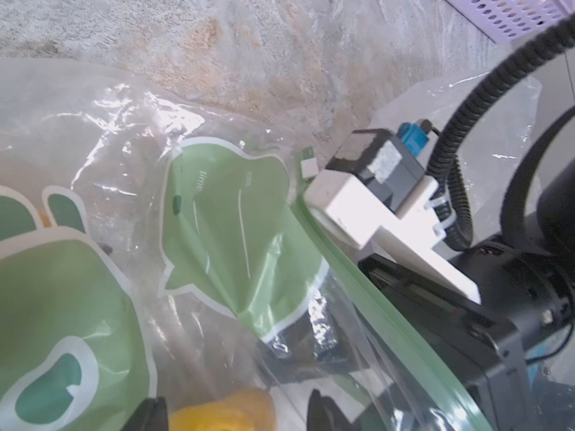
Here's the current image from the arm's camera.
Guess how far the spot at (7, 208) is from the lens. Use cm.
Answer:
11.7
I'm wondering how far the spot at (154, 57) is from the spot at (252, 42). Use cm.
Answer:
7.7
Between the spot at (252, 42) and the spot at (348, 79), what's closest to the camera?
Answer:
spot at (252, 42)
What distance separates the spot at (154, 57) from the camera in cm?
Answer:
19.5
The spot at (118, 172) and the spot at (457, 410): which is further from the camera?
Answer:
spot at (118, 172)
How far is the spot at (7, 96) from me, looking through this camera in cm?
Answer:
14.5
